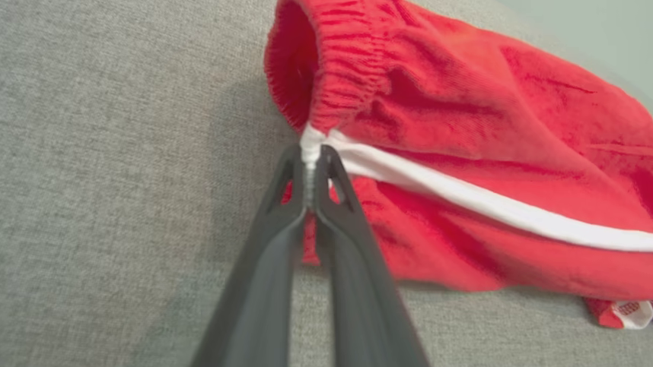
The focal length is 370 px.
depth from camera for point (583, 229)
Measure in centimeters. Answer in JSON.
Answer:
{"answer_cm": 17.2}
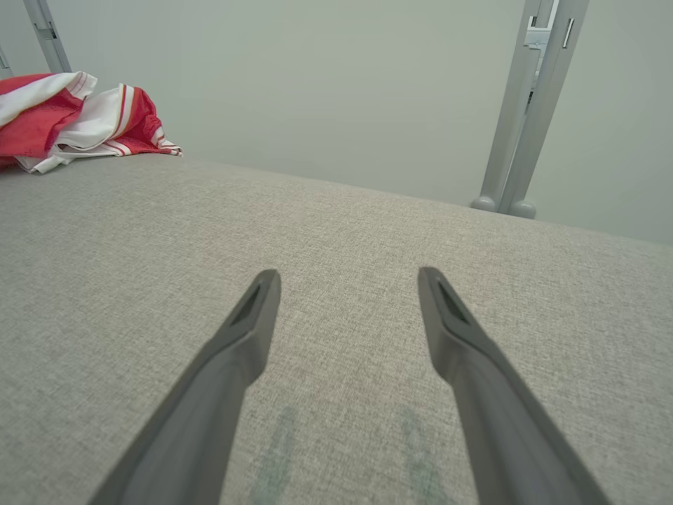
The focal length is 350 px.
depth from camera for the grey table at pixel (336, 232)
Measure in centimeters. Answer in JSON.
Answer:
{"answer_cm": 24.1}
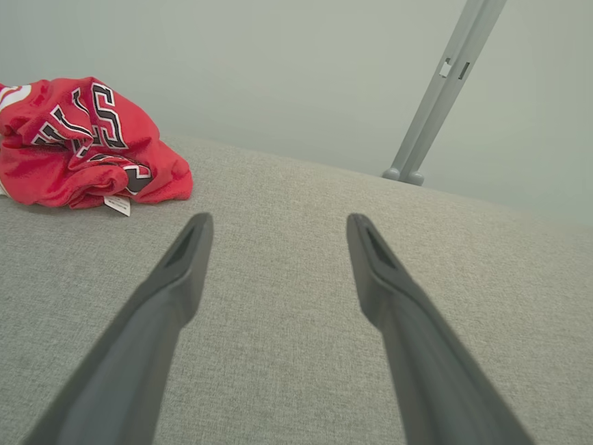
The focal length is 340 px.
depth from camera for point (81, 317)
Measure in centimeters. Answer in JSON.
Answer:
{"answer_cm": 20.9}
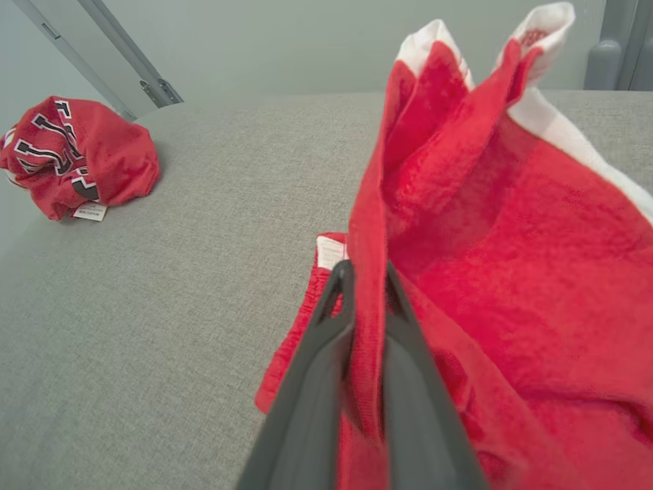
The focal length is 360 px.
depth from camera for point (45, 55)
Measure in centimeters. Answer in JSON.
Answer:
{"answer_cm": 71.5}
